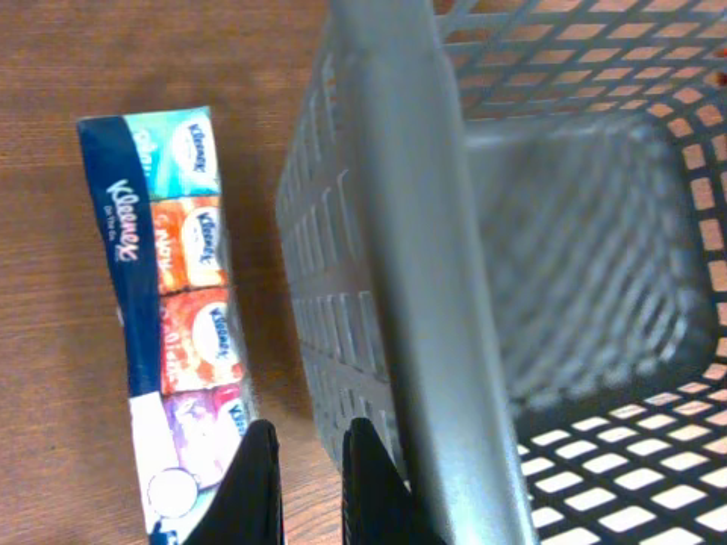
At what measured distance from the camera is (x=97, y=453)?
29.7 cm

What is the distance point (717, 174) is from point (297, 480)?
39.7cm

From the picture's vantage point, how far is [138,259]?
0.259 m

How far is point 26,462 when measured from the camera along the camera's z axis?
283 mm

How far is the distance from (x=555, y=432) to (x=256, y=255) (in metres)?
0.261

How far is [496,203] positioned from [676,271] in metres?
0.173

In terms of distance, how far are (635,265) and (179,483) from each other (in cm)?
37.8

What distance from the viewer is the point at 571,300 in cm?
39.8

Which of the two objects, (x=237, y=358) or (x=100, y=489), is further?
(x=100, y=489)

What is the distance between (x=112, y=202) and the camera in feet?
0.853

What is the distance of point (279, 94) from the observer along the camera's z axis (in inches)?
14.14

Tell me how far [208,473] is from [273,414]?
0.079 metres

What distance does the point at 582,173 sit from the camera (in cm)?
40.7

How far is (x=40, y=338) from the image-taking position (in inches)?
11.48

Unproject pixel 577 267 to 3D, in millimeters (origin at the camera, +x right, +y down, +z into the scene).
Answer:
(171, -4, 401)

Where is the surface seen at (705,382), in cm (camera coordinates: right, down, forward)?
(27.6, 8.9, 40.9)

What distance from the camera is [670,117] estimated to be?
0.417 metres

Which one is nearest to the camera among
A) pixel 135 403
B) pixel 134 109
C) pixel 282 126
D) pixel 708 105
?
pixel 135 403

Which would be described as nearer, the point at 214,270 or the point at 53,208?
the point at 214,270

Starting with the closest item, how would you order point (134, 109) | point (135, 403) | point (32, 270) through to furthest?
point (135, 403) → point (32, 270) → point (134, 109)

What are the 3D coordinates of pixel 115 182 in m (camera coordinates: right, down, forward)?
(-0.136, -0.049, 0.262)

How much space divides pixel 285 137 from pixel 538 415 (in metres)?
0.284
